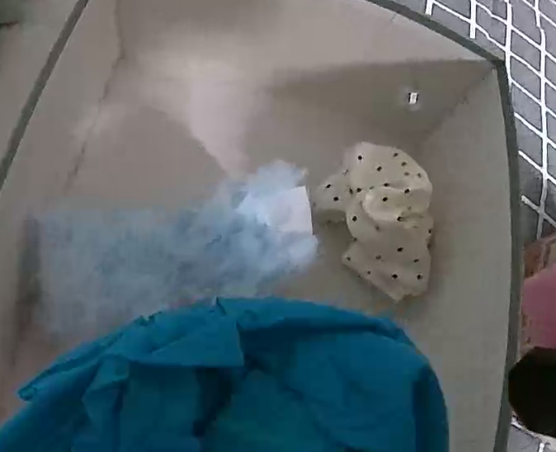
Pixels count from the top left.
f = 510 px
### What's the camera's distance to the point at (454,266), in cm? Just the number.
24.8

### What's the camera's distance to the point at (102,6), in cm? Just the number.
21.6

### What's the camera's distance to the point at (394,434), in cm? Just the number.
8.5

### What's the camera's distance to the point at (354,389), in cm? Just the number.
8.9

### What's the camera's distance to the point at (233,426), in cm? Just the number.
8.4

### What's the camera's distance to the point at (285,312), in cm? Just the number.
9.7

